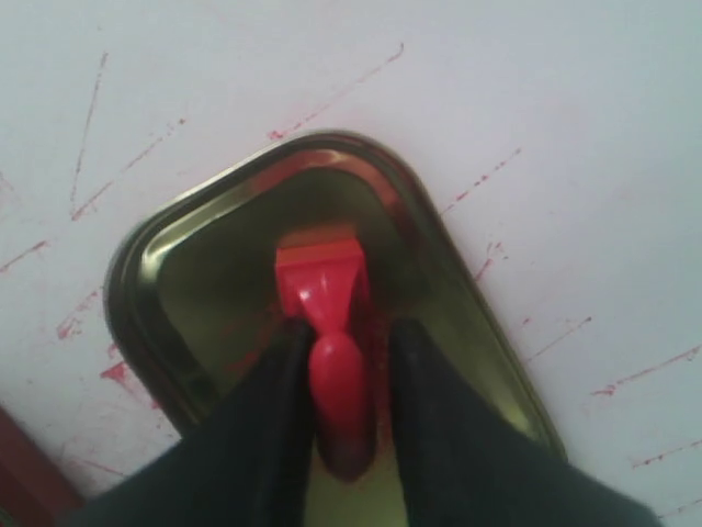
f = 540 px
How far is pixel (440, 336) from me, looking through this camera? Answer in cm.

13.9

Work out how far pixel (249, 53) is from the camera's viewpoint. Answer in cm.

12.6

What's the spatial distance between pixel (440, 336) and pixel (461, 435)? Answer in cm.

6.5

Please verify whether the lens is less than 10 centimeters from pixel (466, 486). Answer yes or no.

yes

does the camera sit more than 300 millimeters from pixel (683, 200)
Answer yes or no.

no

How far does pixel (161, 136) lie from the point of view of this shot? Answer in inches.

5.1

